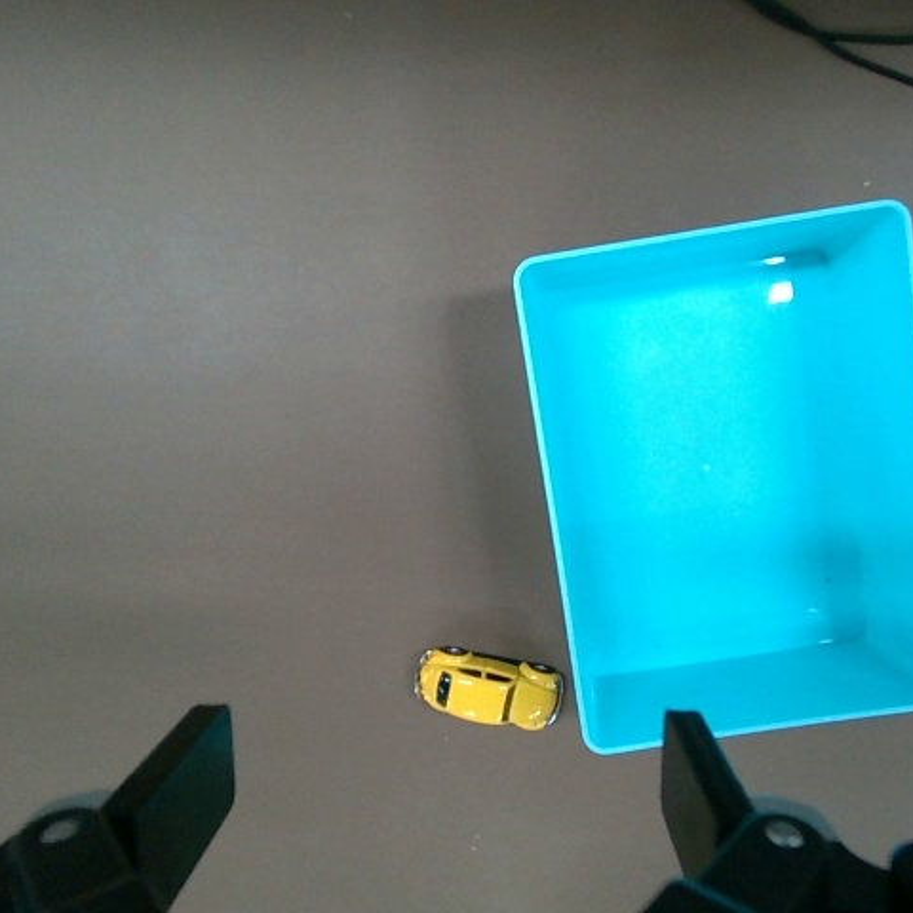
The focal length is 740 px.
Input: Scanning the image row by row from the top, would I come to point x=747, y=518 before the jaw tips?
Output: yes
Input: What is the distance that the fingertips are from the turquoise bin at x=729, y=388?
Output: 437mm
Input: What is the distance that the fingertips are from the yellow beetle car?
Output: 397mm
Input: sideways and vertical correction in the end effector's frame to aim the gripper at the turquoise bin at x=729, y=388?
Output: right by 183mm, up by 67mm
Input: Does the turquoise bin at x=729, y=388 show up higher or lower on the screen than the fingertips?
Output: higher
